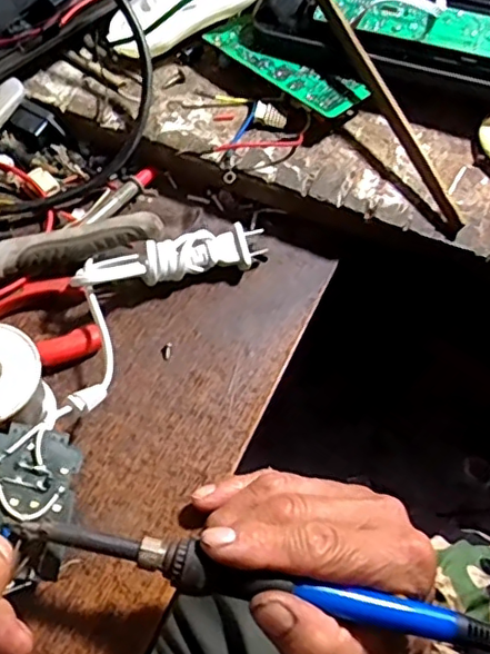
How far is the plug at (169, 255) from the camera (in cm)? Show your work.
Edges: (71, 282), (265, 249)
Real size ≈ 11.4 cm
Size in pixels = √((265 - 71)² + (282 - 249)²) = 197 px
Focal length ≈ 650 px
Depth = focal length × real size / size in pixels = 650 × 11.4 / 197 = 37.6 cm
